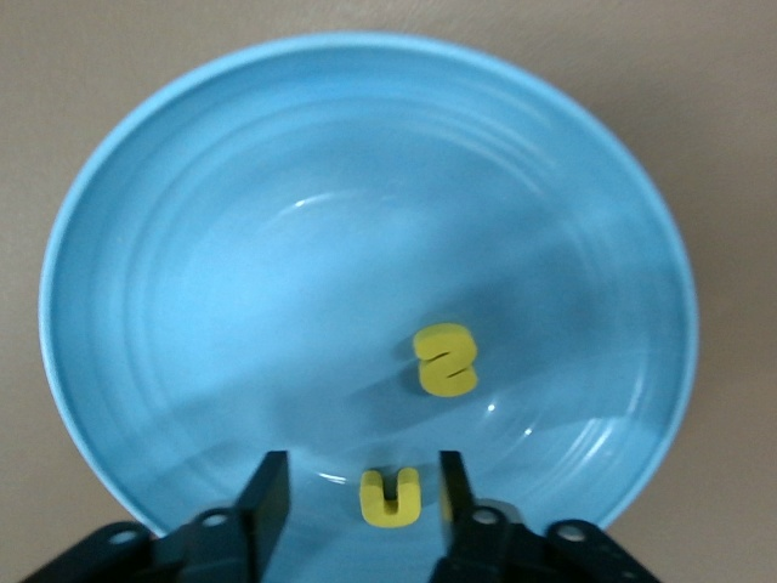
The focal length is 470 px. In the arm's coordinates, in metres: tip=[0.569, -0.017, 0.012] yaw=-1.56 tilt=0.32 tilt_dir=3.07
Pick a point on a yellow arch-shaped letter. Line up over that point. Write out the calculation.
Yellow arch-shaped letter: at (391, 497)
Going straight down, the gripper lands at: (365, 451)
Gap right in the picture: about 0.010 m
Gap up in the picture: about -0.022 m
Picture right, in the arm's axes = (cos(yaw), sin(yaw)) = (cos(-1.56), sin(-1.56)) = (0.011, -1.000)
Picture up, in the arm's axes = (-sin(yaw), cos(yaw)) = (1.000, 0.011)
Move = gap right * picture right + gap up * picture up = 0.010 * (0.011, -1.000) + (-0.022) * (1.000, 0.011) = (-0.022, -0.010) m
New position = tip + move = (0.569, -0.017) + (-0.022, -0.010) = (0.547, -0.027) m
Distance to move = sqrt((-0.022)^2 + (-0.010)^2) = 0.024 m
Lined up before the move (within 0.02 m)? 0.024 >= 0.02, so no
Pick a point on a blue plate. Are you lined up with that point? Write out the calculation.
Blue plate: at (183, 243)
Going straight down, the gripper lands at: (365, 451)
Gap right in the picture: about -0.054 m
Gap up in the picture: about 0.080 m
Picture right, in the arm's axes = (cos(yaw), sin(yaw)) = (cos(-1.56), sin(-1.56)) = (0.011, -1.000)
Picture up, in the arm's axes = (-sin(yaw), cos(yaw)) = (1.000, 0.011)
Move = gap right * picture right + gap up * picture up = -0.054 * (0.011, -1.000) + 0.080 * (1.000, 0.011) = (0.079, 0.055) m
New position = tip + move = (0.569, -0.017) + (0.079, 0.055) = (0.648, 0.038) m
Distance to move = sqrt(0.079^2 + 0.055^2) = 0.096 m
Lined up (within 0.02 m)? 0.096 >= 0.02, so no
